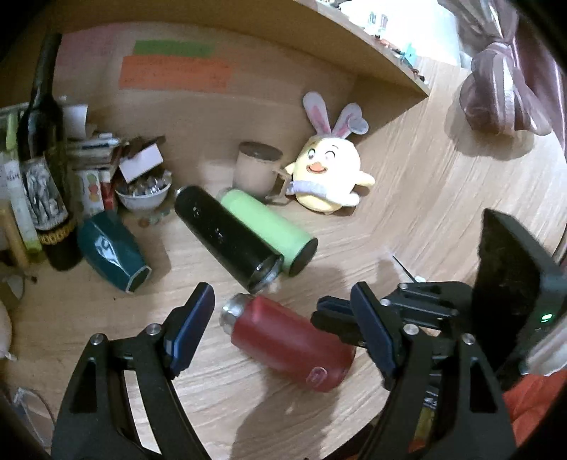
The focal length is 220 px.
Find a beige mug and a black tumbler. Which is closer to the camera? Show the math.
Beige mug: at (258, 168), depth ≈ 40.2 cm
Black tumbler: at (243, 253), depth ≈ 25.5 cm
Compare the depths: 25.5 < 40.2
Closer to the camera: black tumbler
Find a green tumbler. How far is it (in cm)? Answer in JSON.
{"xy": [292, 241], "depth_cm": 29.5}
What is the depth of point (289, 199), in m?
0.53
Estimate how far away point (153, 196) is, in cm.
30.3
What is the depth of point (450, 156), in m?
0.31
